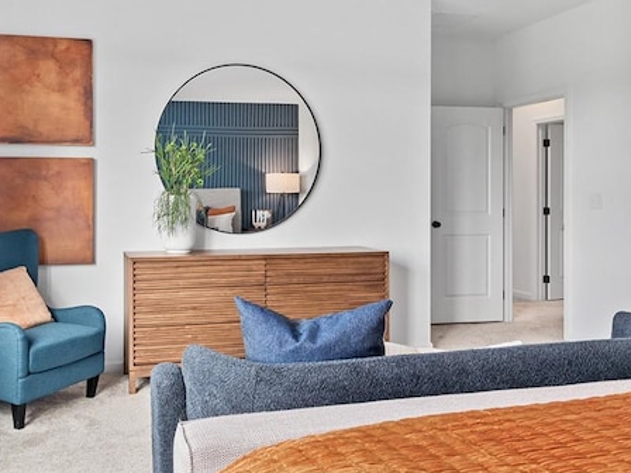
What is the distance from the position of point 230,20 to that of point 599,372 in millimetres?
3641

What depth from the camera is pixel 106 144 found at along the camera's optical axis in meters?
4.30

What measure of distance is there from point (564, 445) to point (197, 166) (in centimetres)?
367

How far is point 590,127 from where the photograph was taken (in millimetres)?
5385

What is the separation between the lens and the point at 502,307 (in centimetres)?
636

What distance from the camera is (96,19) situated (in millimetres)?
4250

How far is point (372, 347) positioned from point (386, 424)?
508mm

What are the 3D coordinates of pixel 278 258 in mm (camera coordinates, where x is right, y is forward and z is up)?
(-236, 4205, -136)

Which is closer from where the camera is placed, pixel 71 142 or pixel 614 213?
pixel 71 142

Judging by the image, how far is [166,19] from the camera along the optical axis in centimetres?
440

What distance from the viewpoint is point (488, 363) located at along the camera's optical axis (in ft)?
5.08

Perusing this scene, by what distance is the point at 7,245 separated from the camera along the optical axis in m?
3.87

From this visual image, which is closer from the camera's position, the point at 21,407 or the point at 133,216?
the point at 21,407

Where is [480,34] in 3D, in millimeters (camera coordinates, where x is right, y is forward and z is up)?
(1502, 6199, 1844)

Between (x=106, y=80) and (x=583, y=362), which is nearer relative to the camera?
(x=583, y=362)

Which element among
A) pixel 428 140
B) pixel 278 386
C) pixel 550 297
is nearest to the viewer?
pixel 278 386

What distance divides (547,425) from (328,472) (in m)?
0.41

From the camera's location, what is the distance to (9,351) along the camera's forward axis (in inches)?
126

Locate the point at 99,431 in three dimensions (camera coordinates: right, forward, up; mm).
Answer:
(-1049, 3227, -946)

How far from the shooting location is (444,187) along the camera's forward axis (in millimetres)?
6180

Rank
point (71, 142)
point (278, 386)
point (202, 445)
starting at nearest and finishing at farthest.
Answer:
point (202, 445) → point (278, 386) → point (71, 142)

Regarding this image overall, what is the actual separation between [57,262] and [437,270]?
3.38m

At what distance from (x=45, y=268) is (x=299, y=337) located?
307 centimetres
